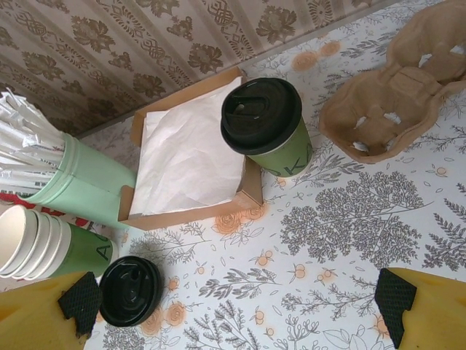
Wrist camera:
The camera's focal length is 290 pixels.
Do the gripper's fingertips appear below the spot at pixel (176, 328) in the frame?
No
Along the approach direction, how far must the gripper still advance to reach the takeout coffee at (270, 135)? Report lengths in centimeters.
19.0
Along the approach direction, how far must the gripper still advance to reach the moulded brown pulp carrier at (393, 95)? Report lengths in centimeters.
25.2
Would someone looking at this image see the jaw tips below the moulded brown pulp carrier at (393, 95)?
Yes
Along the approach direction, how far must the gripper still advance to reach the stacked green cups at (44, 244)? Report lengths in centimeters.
21.6
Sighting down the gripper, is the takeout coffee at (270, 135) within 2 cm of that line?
No
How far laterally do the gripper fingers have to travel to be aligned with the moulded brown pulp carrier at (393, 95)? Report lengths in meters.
right 0.178
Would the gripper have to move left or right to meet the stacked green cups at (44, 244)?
left
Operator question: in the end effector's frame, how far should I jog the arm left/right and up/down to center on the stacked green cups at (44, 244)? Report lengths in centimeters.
left 24.0 / down 15.7
